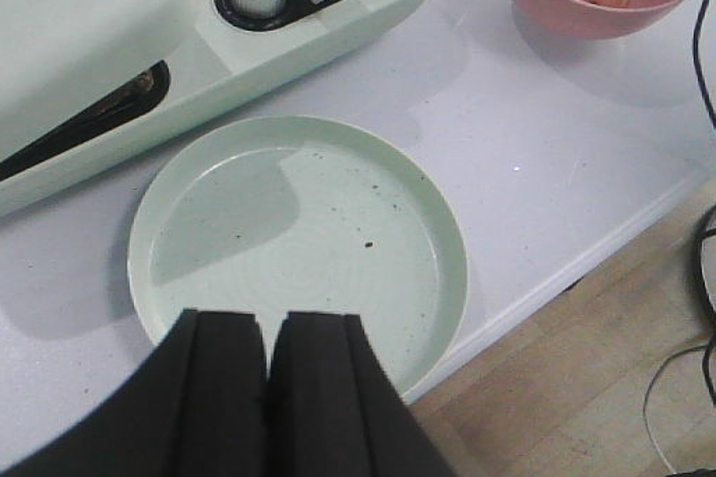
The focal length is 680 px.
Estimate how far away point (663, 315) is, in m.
1.26
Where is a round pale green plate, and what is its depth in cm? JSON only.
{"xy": [281, 215], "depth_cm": 40.0}
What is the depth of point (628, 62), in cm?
48.7
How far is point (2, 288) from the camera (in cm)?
37.2
